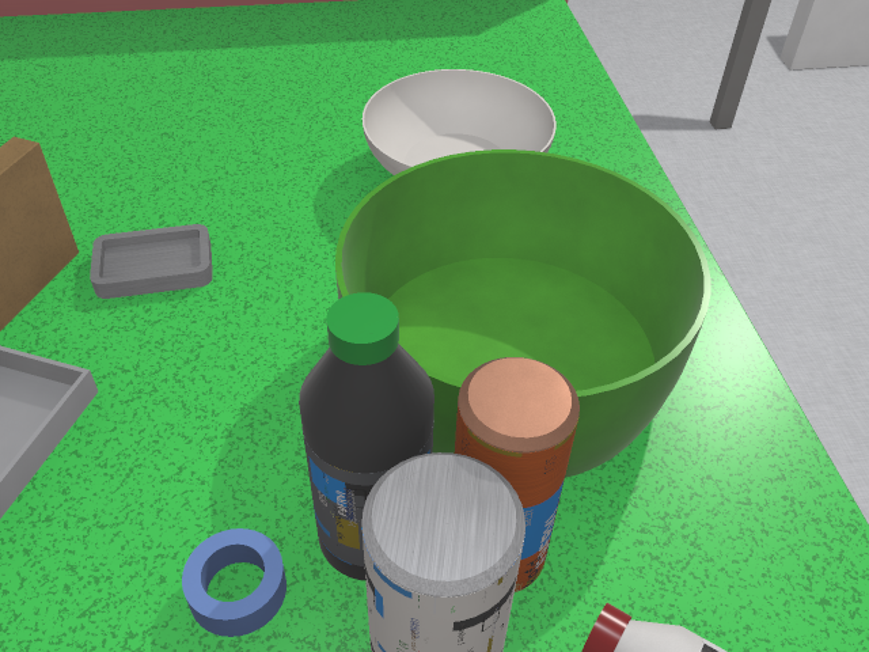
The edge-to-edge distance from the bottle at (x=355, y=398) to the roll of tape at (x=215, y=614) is 22 mm.
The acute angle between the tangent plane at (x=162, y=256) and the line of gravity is 90 deg.
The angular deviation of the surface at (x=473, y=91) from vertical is 28 deg.
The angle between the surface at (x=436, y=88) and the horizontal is 65 deg.
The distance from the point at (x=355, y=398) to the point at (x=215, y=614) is 144 mm.
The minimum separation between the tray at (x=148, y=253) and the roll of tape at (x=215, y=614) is 214 mm.
